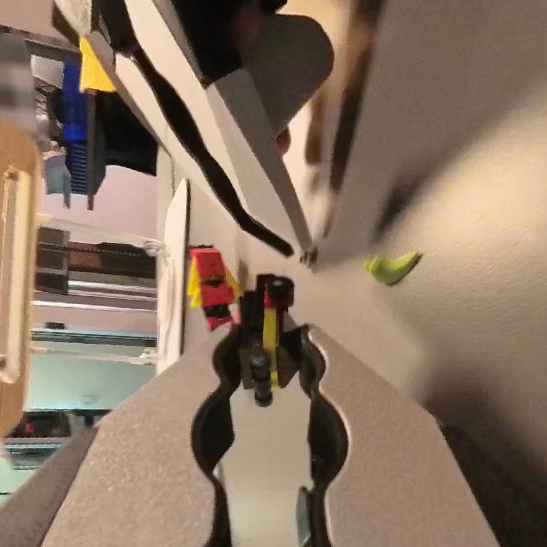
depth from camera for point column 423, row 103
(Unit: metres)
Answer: Roughly 0.152 metres.
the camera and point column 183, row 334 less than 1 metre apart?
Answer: yes
